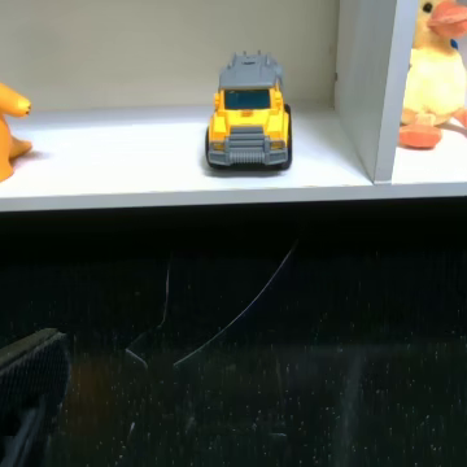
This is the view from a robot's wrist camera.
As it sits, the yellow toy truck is 7 cm tall.
